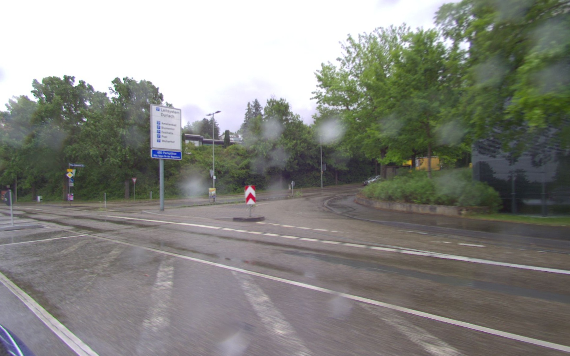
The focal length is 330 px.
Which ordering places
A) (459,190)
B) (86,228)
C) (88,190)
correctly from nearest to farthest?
(86,228) < (459,190) < (88,190)

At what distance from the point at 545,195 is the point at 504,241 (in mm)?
11784

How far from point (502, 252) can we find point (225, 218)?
9.96m

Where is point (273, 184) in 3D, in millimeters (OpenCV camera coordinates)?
(-1874, 1013, 50206)

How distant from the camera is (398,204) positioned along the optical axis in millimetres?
17141

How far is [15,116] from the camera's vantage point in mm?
42157

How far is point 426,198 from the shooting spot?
1563 centimetres

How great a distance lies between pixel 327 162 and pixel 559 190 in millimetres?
37724

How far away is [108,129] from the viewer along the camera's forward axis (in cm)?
4024

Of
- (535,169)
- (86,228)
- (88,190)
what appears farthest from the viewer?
(88,190)

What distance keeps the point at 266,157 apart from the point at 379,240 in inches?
1513

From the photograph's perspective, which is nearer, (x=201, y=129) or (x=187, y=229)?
(x=187, y=229)

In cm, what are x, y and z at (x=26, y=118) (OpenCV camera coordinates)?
(-3303, -731, 4077)

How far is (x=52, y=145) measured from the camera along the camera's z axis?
42520 mm

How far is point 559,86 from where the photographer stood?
8904 mm

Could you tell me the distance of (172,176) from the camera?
49.8 m

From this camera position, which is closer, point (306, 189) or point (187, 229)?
point (187, 229)

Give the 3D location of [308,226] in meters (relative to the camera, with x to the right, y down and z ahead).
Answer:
(0.84, 1.71, 11.93)

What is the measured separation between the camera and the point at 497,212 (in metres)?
14.3

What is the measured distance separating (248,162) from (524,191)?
3419cm

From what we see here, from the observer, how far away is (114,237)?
33.0ft

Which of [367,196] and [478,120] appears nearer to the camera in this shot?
[478,120]

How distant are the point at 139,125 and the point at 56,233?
106 ft
